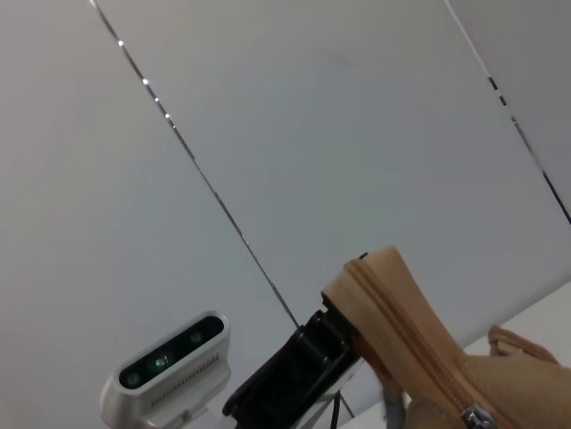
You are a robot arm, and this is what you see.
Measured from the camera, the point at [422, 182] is 74.4 cm away.
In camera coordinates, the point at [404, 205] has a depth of 74.3 cm.
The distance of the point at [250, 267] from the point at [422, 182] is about 26.3 cm.
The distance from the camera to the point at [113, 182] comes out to 69.4 cm.
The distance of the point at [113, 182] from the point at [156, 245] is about 9.6 cm.
